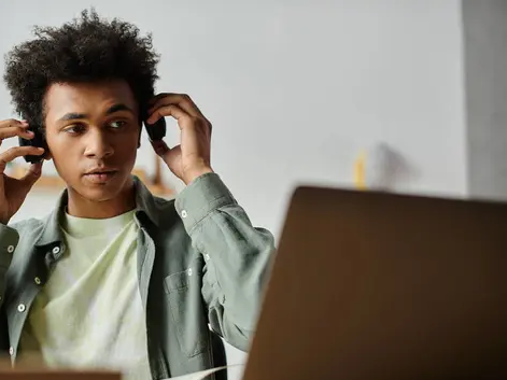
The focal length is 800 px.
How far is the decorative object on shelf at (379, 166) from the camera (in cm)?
338.1
